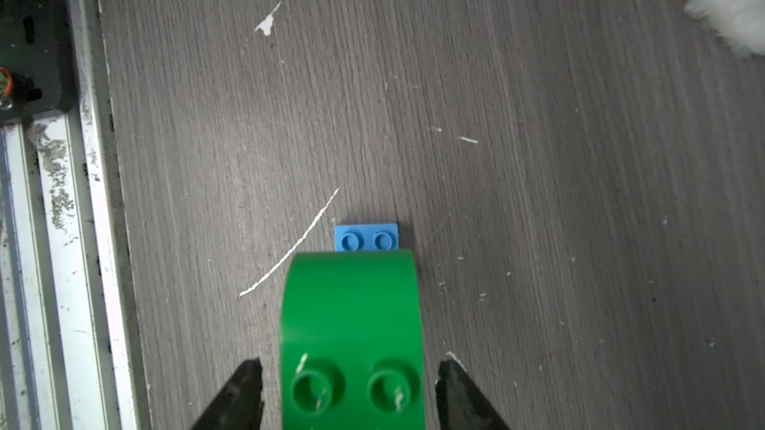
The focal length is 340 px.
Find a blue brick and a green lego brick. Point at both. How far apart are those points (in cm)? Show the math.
Blue brick: at (358, 238), depth ≈ 17.0 cm
Green lego brick: at (351, 319), depth ≈ 7.7 cm
Difference in the image plane ≈ 0.3 cm
Depth difference = 17.0 − 7.7 = 9.3 cm
Straight-line distance = √(difference in the image plane² + depth difference²) = √(0.3² + 9.3²) = 9.3 cm
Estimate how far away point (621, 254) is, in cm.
17.8
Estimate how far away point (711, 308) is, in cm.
17.4
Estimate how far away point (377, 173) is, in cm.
18.9
